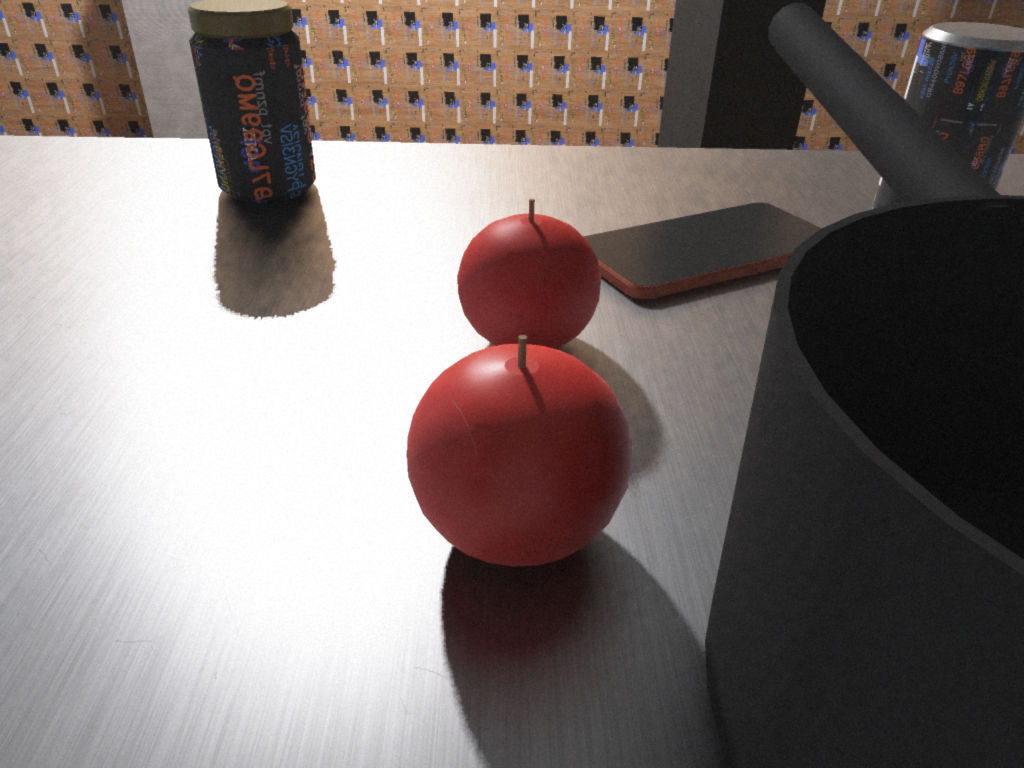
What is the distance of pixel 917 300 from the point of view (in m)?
0.249

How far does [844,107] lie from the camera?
0.297 meters

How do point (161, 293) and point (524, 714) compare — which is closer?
point (524, 714)

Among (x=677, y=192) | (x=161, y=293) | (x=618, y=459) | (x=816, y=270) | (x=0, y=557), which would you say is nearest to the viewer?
(x=816, y=270)

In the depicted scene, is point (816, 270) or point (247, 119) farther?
point (247, 119)

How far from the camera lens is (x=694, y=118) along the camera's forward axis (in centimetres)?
156.7

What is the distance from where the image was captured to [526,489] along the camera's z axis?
220 mm

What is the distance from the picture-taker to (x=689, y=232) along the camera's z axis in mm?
480

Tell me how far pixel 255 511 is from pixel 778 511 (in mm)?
190

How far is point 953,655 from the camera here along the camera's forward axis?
4.82 inches

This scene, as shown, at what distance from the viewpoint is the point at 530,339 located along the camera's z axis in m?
0.346

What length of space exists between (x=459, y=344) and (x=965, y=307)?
21.5 cm

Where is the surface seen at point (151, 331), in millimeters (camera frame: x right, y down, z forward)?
(-178, -26, 383)

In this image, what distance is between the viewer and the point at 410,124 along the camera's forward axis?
10.857 ft

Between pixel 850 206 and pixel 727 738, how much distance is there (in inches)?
17.51

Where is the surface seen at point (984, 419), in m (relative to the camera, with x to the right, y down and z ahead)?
(0.168, 0.013, 0.276)

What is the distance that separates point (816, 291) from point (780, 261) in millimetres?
250
